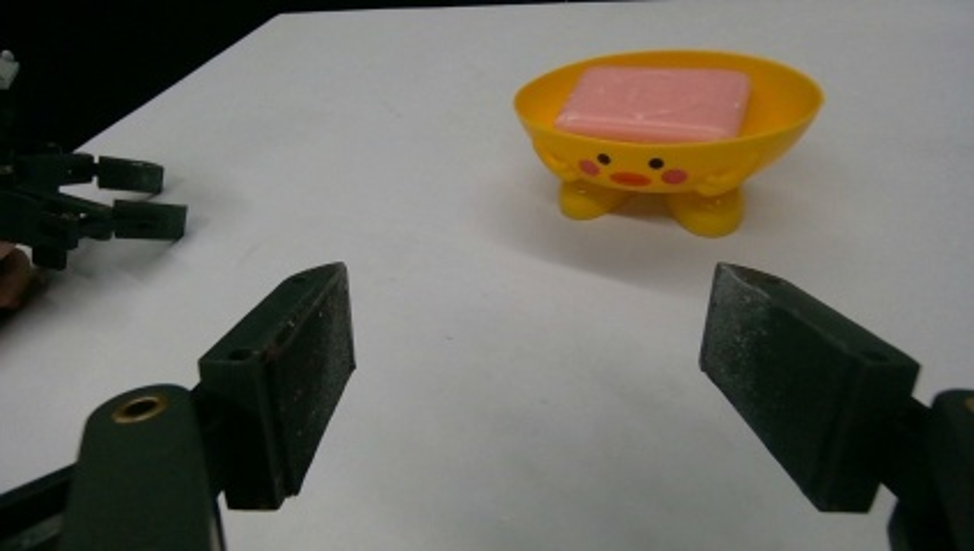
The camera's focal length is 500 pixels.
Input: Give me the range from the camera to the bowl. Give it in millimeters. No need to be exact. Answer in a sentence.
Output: The bowl sits about 189 millimeters away.
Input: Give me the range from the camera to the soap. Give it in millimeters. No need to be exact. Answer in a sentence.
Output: The soap sits about 212 millimeters away.
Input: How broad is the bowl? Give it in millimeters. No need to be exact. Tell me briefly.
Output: The bowl: about 104 millimeters.
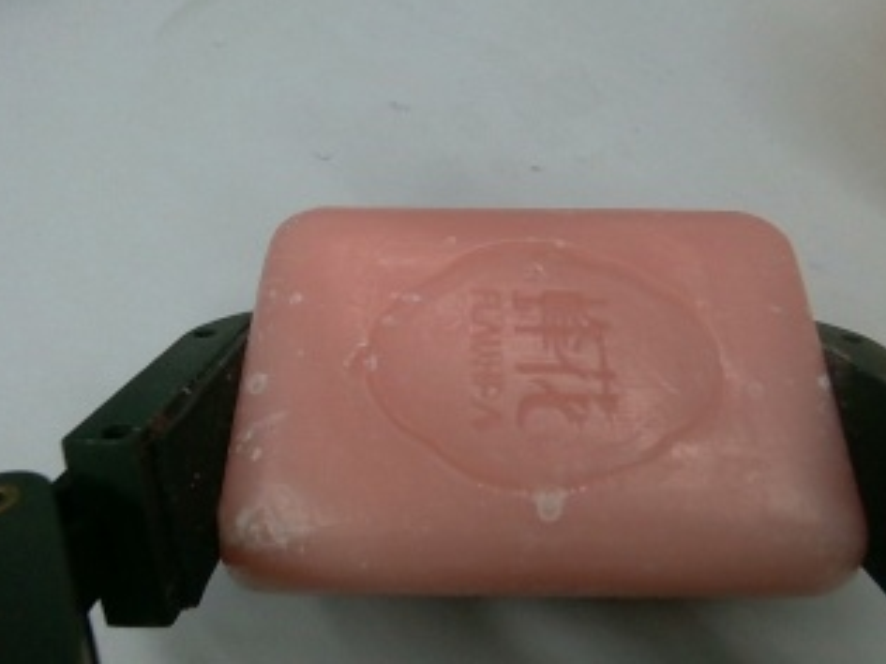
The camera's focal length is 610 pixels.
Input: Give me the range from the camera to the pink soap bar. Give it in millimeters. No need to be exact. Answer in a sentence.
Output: The pink soap bar sits about 70 millimeters away.
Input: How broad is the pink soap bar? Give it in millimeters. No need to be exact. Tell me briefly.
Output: The pink soap bar: about 47 millimeters.
